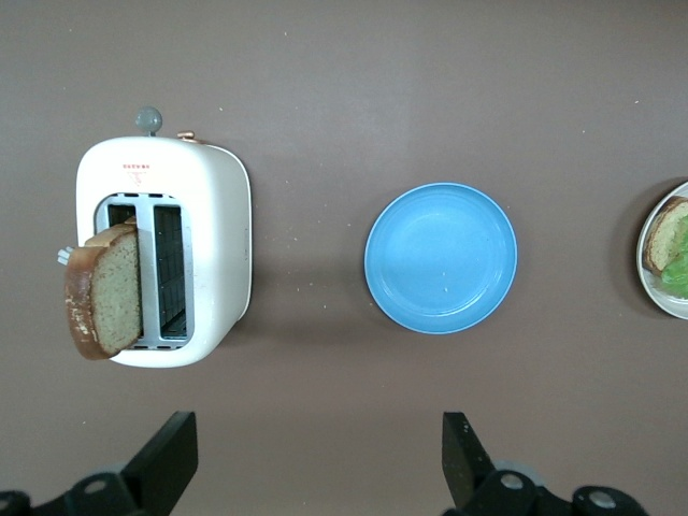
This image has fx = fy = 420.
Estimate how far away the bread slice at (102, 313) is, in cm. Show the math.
Real size ≈ 10.6 cm
Edges: (99, 233), (105, 358)
Apparent size = sqrt((105 - 99)^2 + (358 - 233)^2) = 125 px
Depth = focal length * real size / apparent size = 420 * 10.6 / 125 = 35.6 cm
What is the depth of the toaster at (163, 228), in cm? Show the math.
Real size ≈ 21.8 cm
Edges: (163, 138), (163, 367)
Apparent size = 367 - 138 = 229 px
Depth = focal length * real size / apparent size = 420 * 21.8 / 229 = 40.0 cm
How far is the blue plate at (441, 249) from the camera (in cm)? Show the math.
Real size ≈ 19.8 cm
Edges: (364, 258), (516, 258)
Apparent size = 516 - 364 = 152 px
Depth = focal length * real size / apparent size = 420 * 19.8 / 152 = 54.7 cm
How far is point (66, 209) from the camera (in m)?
0.535
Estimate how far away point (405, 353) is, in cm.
58.4
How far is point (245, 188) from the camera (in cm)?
50.9
